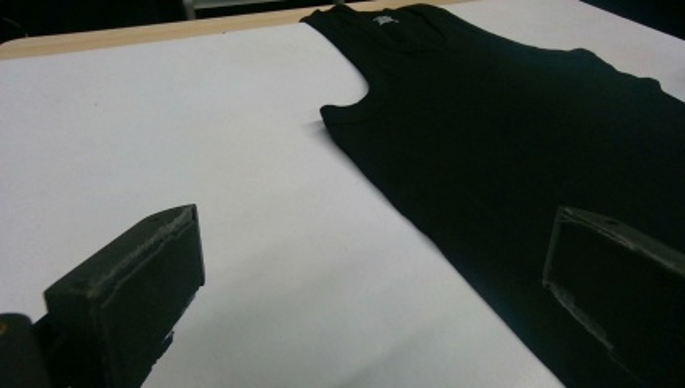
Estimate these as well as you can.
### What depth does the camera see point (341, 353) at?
Approximately 15.8 cm.

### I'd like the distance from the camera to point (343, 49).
Approximately 36.8 cm.

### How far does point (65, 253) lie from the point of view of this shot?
Approximately 17.8 cm.

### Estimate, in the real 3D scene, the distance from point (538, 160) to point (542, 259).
Approximately 9.7 cm.

